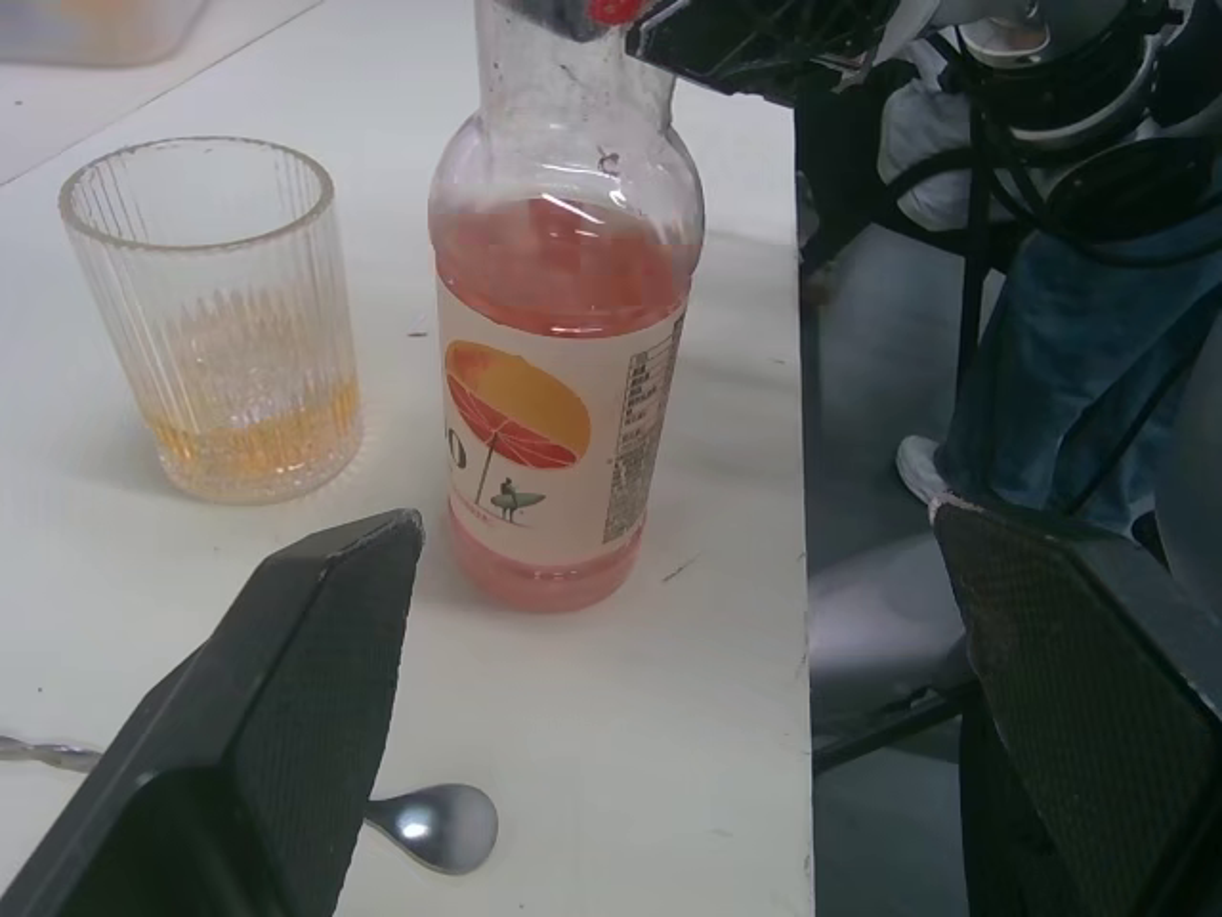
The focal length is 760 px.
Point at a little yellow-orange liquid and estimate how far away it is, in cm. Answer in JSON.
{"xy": [230, 411], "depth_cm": 21.4}
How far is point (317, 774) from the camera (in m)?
0.069
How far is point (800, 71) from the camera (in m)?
0.181
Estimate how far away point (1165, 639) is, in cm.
6.3
